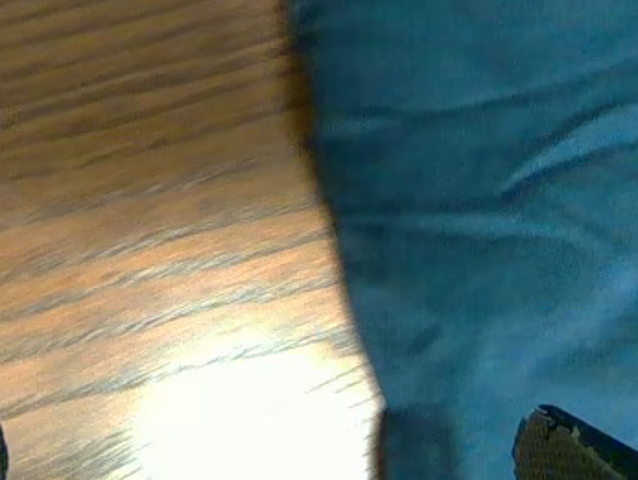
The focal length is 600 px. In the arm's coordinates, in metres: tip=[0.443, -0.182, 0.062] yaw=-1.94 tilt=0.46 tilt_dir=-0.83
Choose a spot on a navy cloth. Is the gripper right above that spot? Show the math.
Navy cloth: at (576, 50)
Where the gripper would land: (204, 341)
Offset right in the picture ≈ 0.110 m
Offset up in the picture ≈ 0.083 m
Picture right, in the arm's axes = (cos(yaw), sin(yaw)) = (cos(-1.94), sin(-1.94)) = (-0.361, -0.933)
Picture up, in the arm's axes = (-sin(yaw), cos(yaw)) = (0.933, -0.361)
Move = offset right · picture right + offset up · picture up = 0.110 · (-0.361, -0.933) + 0.083 · (0.933, -0.361) = (0.038, -0.133) m
Goal = tip + move = (0.443, -0.182) + (0.038, -0.133) = (0.481, -0.315) m
Length of the move = √(0.038² + (-0.133)²) = 0.138 m
Lined up (within 0.02 m)? 0.138 ≥ 0.02, so no
